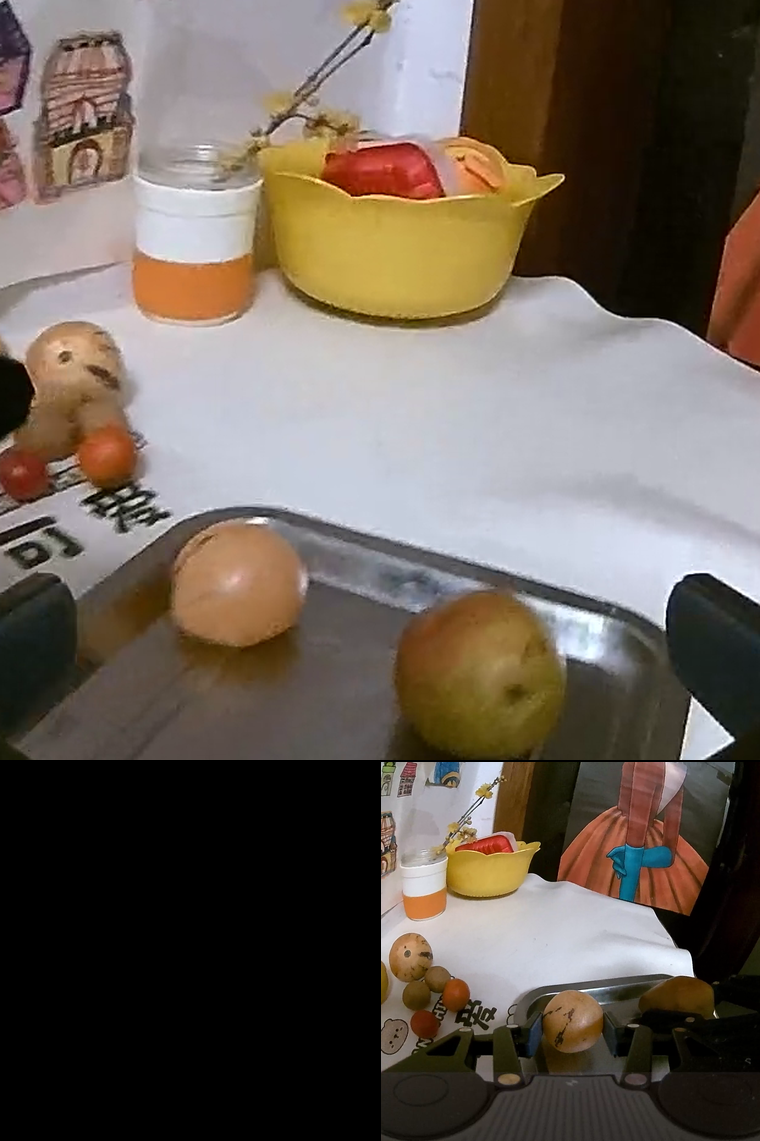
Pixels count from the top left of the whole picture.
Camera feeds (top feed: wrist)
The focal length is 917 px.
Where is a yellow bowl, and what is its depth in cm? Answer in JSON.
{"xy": [404, 248], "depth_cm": 57.6}
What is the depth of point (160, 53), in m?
0.575
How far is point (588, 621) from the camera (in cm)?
32.6
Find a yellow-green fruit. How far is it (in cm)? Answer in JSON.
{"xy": [481, 676], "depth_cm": 24.9}
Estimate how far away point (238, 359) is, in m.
0.553
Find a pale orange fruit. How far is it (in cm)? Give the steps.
Pixel: (236, 584)
Edge pixels: (172, 580), (307, 590)
Apparent size = sqrt((307 - 172)^2 + (590 - 580)^2) = 135 px
Actual size ≈ 4.8 cm
Distance from the camera = focal length * actual size / apparent size = 917 * 4.8 / 135 = 32.6 cm
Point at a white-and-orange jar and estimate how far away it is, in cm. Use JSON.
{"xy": [197, 248], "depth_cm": 57.0}
